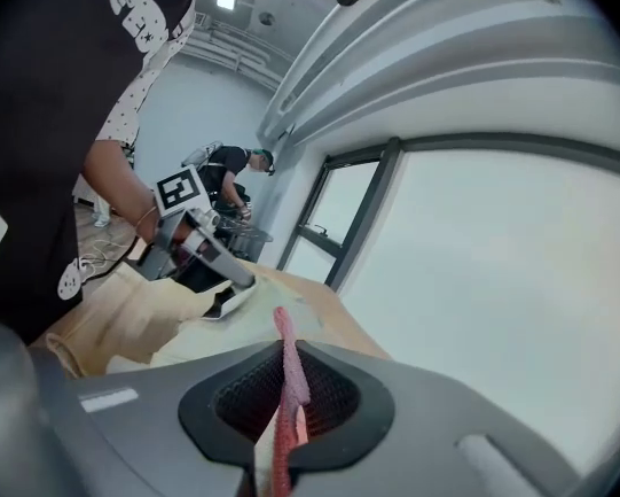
Give the depth of the point at (371, 278) relative to the camera. [feet]
Answer: 3.4 feet
distance from the point at (382, 239) to the point at (260, 212), in feet?
Answer: 5.8 feet
For this photo, is the point at (300, 220) or the point at (382, 239) closer to the camera?
Answer: the point at (382, 239)
The point at (335, 230) and the point at (285, 191): which is further from the camera?
Answer: the point at (285, 191)
Is the point at (260, 212) more distant from the camera than 3 feet? True or false?
Answer: true
